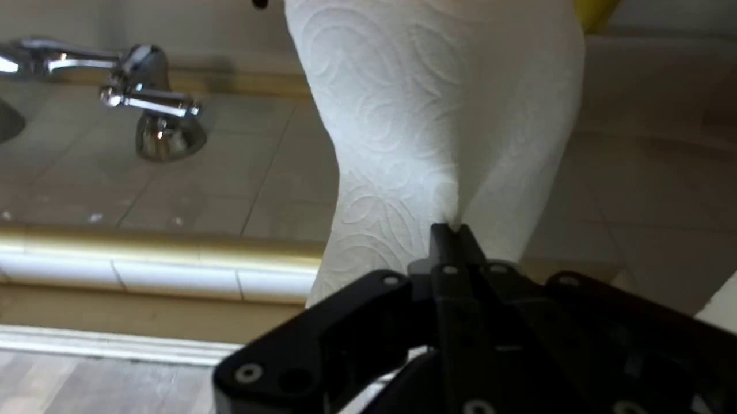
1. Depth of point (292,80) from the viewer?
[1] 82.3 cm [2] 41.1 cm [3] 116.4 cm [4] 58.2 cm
[4]
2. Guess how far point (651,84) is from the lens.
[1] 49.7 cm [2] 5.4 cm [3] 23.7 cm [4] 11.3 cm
[1]
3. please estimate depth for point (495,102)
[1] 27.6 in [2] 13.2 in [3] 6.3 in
[3]
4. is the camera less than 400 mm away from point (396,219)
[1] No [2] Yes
[2]
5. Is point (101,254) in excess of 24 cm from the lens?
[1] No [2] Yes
[2]
